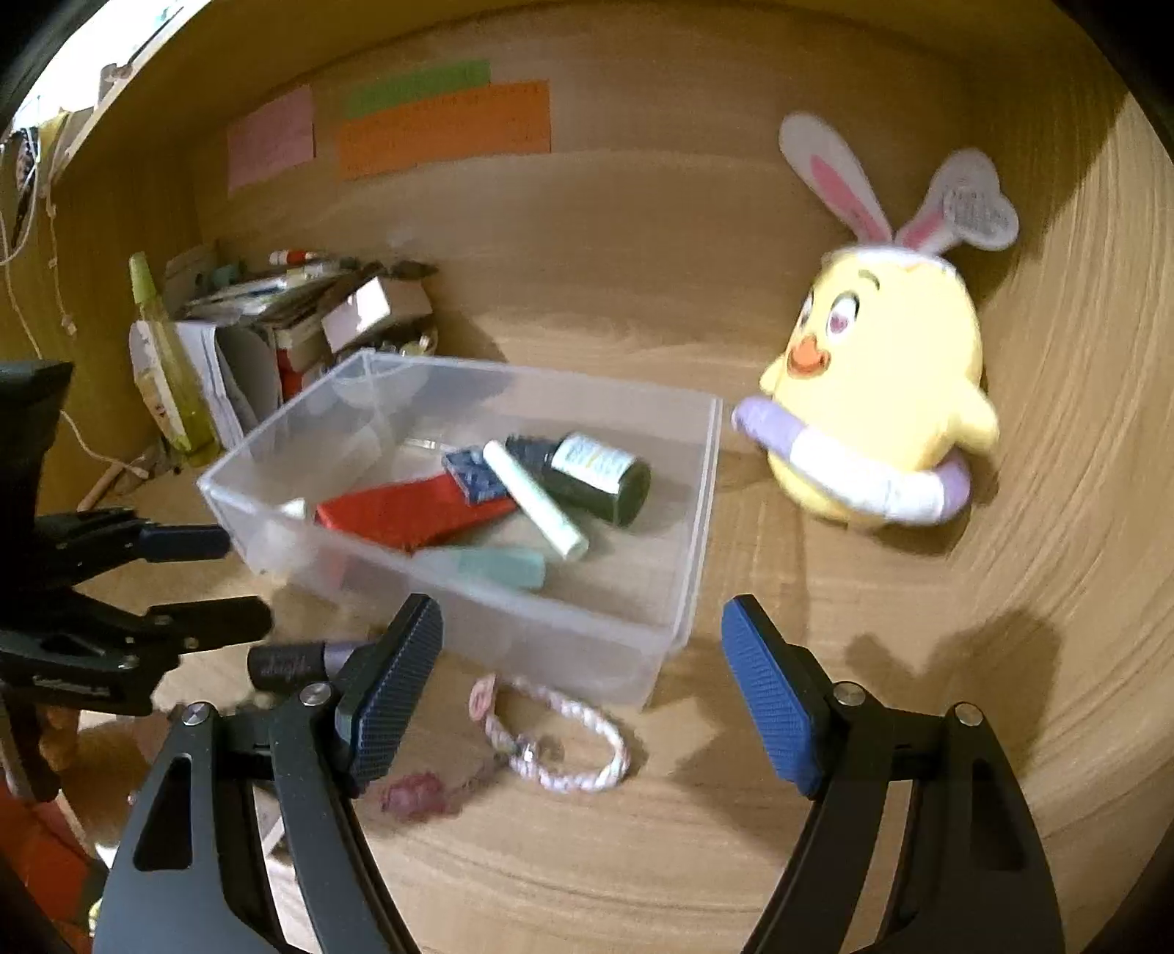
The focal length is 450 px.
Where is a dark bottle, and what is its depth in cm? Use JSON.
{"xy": [580, 472], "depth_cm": 25.1}
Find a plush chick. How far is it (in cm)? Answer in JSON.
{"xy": [878, 365], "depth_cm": 18.8}
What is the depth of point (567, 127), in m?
0.261
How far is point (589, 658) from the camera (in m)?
0.158
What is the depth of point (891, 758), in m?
0.050
